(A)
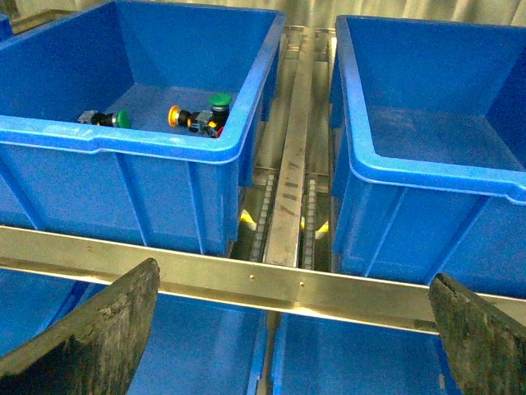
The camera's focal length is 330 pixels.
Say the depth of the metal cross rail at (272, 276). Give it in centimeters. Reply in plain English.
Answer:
The metal cross rail at (272, 276) is at a depth of 34.5 cm.
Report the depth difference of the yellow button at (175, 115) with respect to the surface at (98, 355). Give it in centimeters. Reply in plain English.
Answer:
Relative to the camera, the yellow button at (175, 115) is deeper than the surface at (98, 355) by 51.6 cm.
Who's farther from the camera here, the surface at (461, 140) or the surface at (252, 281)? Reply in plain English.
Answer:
In this photo, of the surface at (461, 140) and the surface at (252, 281), the more distant one is the surface at (461, 140).
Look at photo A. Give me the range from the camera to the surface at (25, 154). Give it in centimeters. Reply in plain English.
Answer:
From where the picture was taken, the surface at (25, 154) is about 30.0 cm away.
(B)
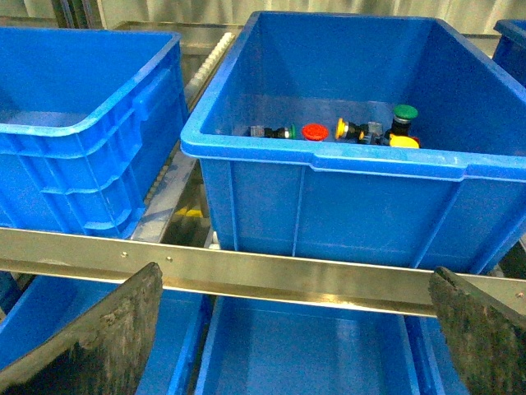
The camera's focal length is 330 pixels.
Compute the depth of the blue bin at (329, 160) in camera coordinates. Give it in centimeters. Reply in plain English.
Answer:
The image puts the blue bin at (329, 160) at a depth of 27.0 cm.
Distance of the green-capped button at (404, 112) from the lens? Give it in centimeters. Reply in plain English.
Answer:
From the look of it, the green-capped button at (404, 112) is 55.7 cm from the camera.
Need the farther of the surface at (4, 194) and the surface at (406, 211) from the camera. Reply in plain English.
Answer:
Of the surface at (4, 194) and the surface at (406, 211), the one with the larger depth is the surface at (4, 194).
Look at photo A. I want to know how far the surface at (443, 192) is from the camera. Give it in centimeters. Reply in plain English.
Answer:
The depth of the surface at (443, 192) is 26.7 cm.
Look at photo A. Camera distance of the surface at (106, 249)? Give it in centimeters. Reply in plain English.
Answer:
The distance from the camera to the surface at (106, 249) is 34.8 cm.
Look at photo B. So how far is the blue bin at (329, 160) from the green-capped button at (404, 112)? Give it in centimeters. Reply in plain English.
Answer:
The real-world distance between the blue bin at (329, 160) and the green-capped button at (404, 112) is approximately 36.2 cm.
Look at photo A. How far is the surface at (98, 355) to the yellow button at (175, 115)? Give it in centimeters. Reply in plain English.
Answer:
The real-world distance between the surface at (98, 355) and the yellow button at (175, 115) is approximately 56.3 cm.
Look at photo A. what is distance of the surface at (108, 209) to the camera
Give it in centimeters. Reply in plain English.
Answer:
Along the camera's viewing axis, the surface at (108, 209) is 34.4 cm out.
